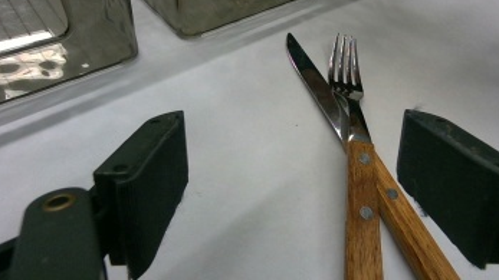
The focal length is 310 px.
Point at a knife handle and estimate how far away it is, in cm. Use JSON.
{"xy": [363, 240], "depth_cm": 13.3}
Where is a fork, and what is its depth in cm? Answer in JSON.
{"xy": [376, 197], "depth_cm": 14.6}
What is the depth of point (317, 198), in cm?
15.9
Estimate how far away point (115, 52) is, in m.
0.187
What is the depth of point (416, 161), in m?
0.089
